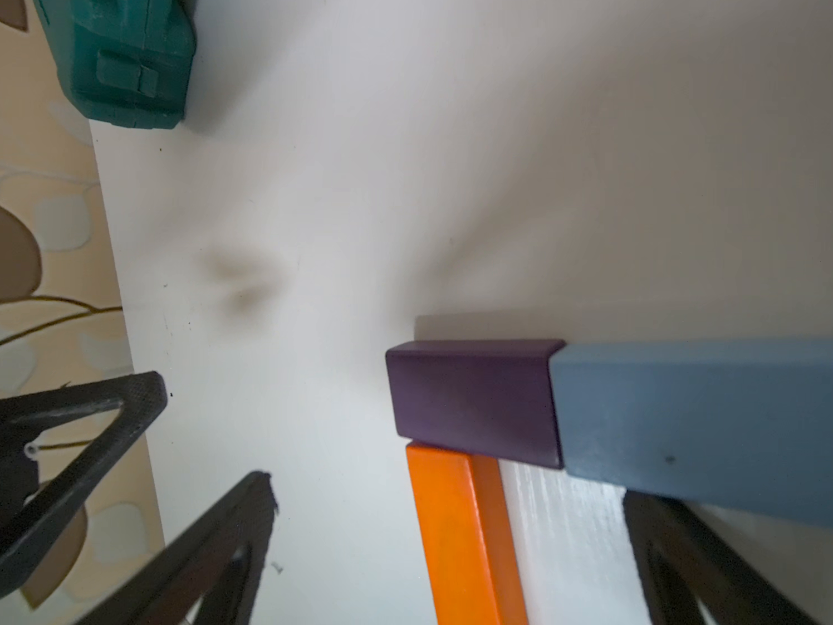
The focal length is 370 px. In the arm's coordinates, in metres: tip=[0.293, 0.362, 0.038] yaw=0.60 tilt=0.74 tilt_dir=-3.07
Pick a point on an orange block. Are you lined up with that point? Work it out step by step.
Orange block: at (466, 537)
Where the gripper would land if lowered vertically: (486, 464)
Offset right in the image: about -0.008 m
Offset up in the image: about -0.028 m
Image right, in the arm's axes = (cos(yaw), sin(yaw)) = (cos(0.60), sin(0.60)) = (0.825, 0.565)
Image up, in the arm's axes = (-sin(yaw), cos(yaw)) = (-0.565, 0.825)
Move = offset right * image right + offset up * image up = -0.008 * (0.825, 0.565) + (-0.028) * (-0.565, 0.825) = (0.009, -0.028) m
New position = tip + move = (0.293, 0.362) + (0.009, -0.028) = (0.302, 0.334) m
Distance to move = sqrt(0.009^2 + (-0.028)^2) = 0.029 m
Lined up (within 0.02 m)? 0.029 >= 0.02, so no
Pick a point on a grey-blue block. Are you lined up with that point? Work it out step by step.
Grey-blue block: at (786, 428)
Where the gripper would land if lowered vertically: (486, 464)
Offset right in the image: about 0.064 m
Offset up in the image: about 0.029 m
Image right, in the arm's axes = (cos(yaw), sin(yaw)) = (cos(0.60), sin(0.60)) = (0.825, 0.565)
Image up, in the arm's axes = (-sin(yaw), cos(yaw)) = (-0.565, 0.825)
Move = offset right * image right + offset up * image up = 0.064 * (0.825, 0.565) + 0.029 * (-0.565, 0.825) = (0.036, 0.060) m
New position = tip + move = (0.293, 0.362) + (0.036, 0.060) = (0.329, 0.422) m
Distance to move = sqrt(0.036^2 + 0.060^2) = 0.070 m
Lined up (within 0.02 m)? 0.070 >= 0.02, so no
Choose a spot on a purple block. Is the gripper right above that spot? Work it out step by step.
Purple block: at (470, 389)
Where the gripper would land if lowered vertically: (486, 464)
Offset right in the image: about -0.006 m
Offset up in the image: about 0.020 m
Image right, in the arm's axes = (cos(yaw), sin(yaw)) = (cos(0.60), sin(0.60)) = (0.825, 0.565)
Image up, in the arm's axes = (-sin(yaw), cos(yaw)) = (-0.565, 0.825)
Move = offset right * image right + offset up * image up = -0.006 * (0.825, 0.565) + 0.020 * (-0.565, 0.825) = (-0.016, 0.013) m
New position = tip + move = (0.293, 0.362) + (-0.016, 0.013) = (0.277, 0.375) m
Distance to move = sqrt((-0.016)^2 + 0.013^2) = 0.021 m
Lined up (within 0.02 m)? 0.021 >= 0.02, so no
